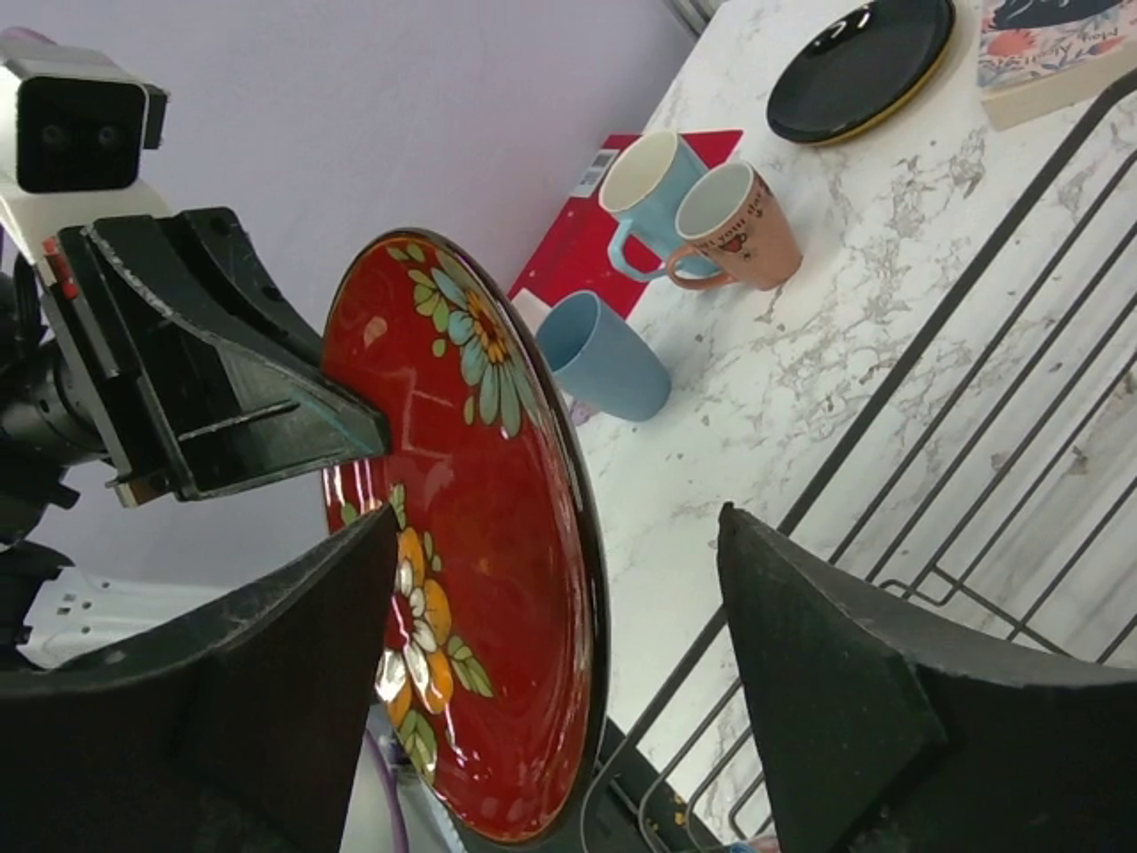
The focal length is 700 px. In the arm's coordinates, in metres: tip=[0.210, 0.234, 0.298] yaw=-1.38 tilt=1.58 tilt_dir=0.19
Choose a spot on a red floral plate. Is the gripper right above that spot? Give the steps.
Red floral plate: at (491, 683)
Spot straight below the gripper: (558, 526)
Error right in the image ≈ -0.054 m
Error up in the image ≈ -0.012 m
Image right, in the arm's axes = (cos(yaw), sin(yaw)) = (cos(-1.38), sin(-1.38)) = (0.190, -0.982)
Image up, in the arm's axes = (-sin(yaw), cos(yaw)) = (0.982, 0.190)
Move = error right × image right + error up × image up = -0.054 × (0.190, -0.982) + (-0.012) × (0.982, 0.190) = (-0.022, 0.051) m
New position = tip + move = (0.210, 0.234) + (-0.022, 0.051) = (0.188, 0.285) m
Length of the move = √((-0.022)² + 0.051²) = 0.056 m
Lined up (within 0.02 m)? 0.056 ≥ 0.02, so no
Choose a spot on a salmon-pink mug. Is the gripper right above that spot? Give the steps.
Salmon-pink mug: at (732, 223)
Spot straight below the gripper: (558, 526)
Error right in the image ≈ -0.015 m, ignoring height (the point only appears right of the landing spot because of the viewpoint)
Error up in the image ≈ 0.343 m
Image right, in the arm's axes = (cos(yaw), sin(yaw)) = (cos(-1.38), sin(-1.38)) = (0.190, -0.982)
Image up, in the arm's axes = (-sin(yaw), cos(yaw)) = (0.982, 0.190)
Move = error right × image right + error up × image up = -0.015 × (0.190, -0.982) + 0.343 × (0.982, 0.190) = (0.334, 0.080) m
New position = tip + move = (0.210, 0.234) + (0.334, 0.080) = (0.544, 0.314) m
Length of the move = √(0.334² + 0.080²) = 0.343 m
Lined up (within 0.02 m)? 0.343 ≥ 0.02, so no
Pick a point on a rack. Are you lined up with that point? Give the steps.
Rack: at (997, 532)
Spot straight below the gripper: (558, 526)
Error right in the image ≈ 0.041 m
Error up in the image ≈ 0.106 m
Image right, in the arm's axes = (cos(yaw), sin(yaw)) = (cos(-1.38), sin(-1.38)) = (0.190, -0.982)
Image up, in the arm's axes = (-sin(yaw), cos(yaw)) = (0.982, 0.190)
Move = error right × image right + error up × image up = 0.041 × (0.190, -0.982) + 0.106 × (0.982, 0.190) = (0.112, -0.020) m
New position = tip + move = (0.210, 0.234) + (0.112, -0.020) = (0.322, 0.214) m
Length of the move = √(0.112² + (-0.020)²) = 0.114 m
Lined up (within 0.02 m)? 0.114 ≥ 0.02, so no
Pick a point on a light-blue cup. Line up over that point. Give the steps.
Light-blue cup: at (601, 363)
Spot straight below the gripper: (558, 526)
Error right in the image ≈ -0.143 m, ignoring height (the point only appears right of the landing spot because of the viewpoint)
Error up in the image ≈ 0.297 m
Image right, in the arm's axes = (cos(yaw), sin(yaw)) = (cos(-1.38), sin(-1.38)) = (0.190, -0.982)
Image up, in the arm's axes = (-sin(yaw), cos(yaw)) = (0.982, 0.190)
Move = error right × image right + error up × image up = -0.143 × (0.190, -0.982) + 0.297 × (0.982, 0.190) = (0.264, 0.197) m
New position = tip + move = (0.210, 0.234) + (0.264, 0.197) = (0.474, 0.431) m
Length of the move = √(0.264² + 0.197²) = 0.329 m
Already lined up (within 0.02 m)? 0.329 ≥ 0.02, so no
